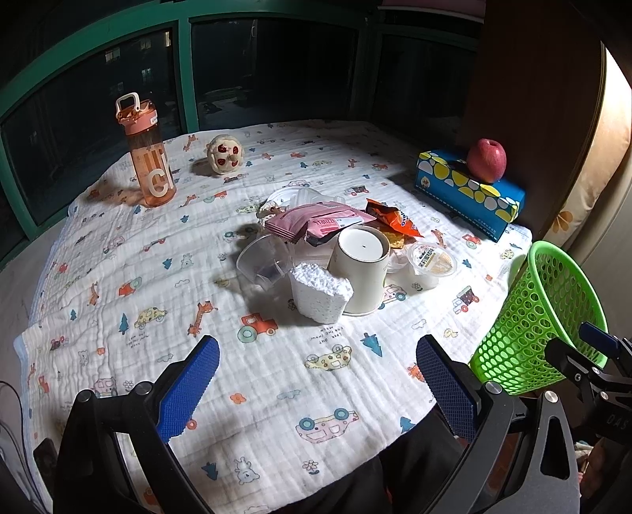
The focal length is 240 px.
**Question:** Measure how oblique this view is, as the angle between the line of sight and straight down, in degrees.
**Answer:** 44 degrees

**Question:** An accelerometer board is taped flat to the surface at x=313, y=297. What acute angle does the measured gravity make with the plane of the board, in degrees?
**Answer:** 0 degrees

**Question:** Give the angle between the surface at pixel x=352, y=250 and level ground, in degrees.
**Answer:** 12 degrees

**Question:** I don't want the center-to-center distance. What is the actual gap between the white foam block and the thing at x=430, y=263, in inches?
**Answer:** 4.1 inches

